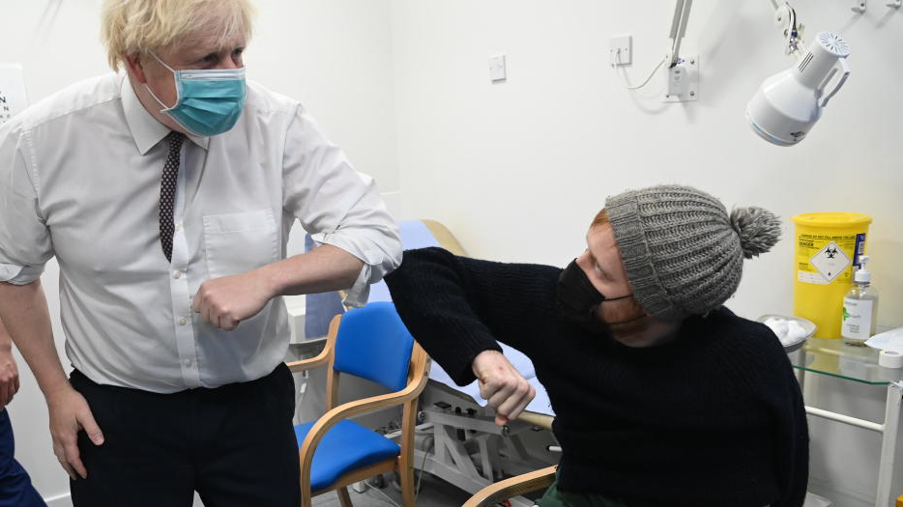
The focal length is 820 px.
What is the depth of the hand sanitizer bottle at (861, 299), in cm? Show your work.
Opposite edges: (864, 254), (856, 343)
Physical span ≈ 20.1 cm
Apparent span = √((864 - 856)² + (343 - 254)²) = 89 px
Distance = focal length · physical span / apparent span = 820 · 20.1 / 89 = 185.2 cm
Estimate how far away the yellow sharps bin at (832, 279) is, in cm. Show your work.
Opposite edges: (833, 211), (833, 338)
Physical span ≈ 29.7 cm
Apparent span = 338 - 211 = 127 px
Distance = focal length · physical span / apparent span = 820 · 29.7 / 127 = 191.8 cm
